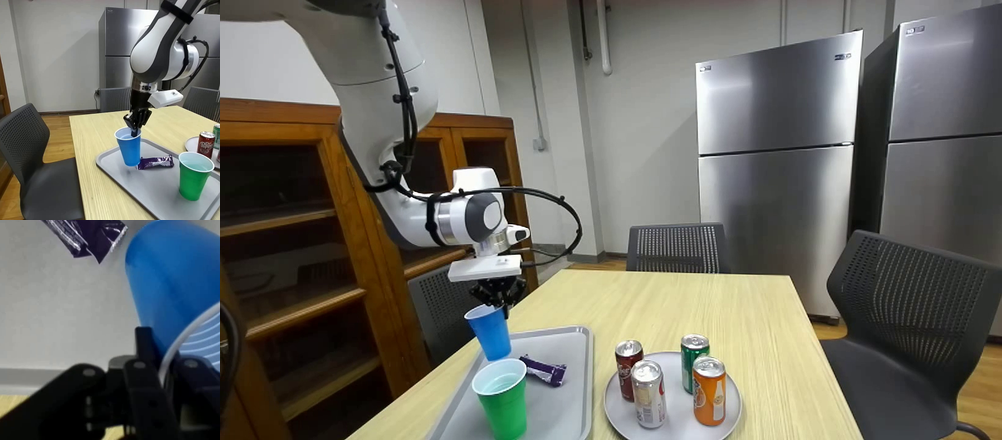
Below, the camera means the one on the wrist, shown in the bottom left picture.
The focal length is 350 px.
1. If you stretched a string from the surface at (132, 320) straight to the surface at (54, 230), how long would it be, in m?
0.113 meters
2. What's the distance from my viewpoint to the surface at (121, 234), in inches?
10.5 inches
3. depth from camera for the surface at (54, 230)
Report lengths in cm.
24.2 centimeters
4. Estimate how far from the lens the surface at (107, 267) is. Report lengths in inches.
11.3 inches
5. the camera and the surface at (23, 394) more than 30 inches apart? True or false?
False
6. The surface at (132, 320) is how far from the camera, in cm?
31.5 centimeters
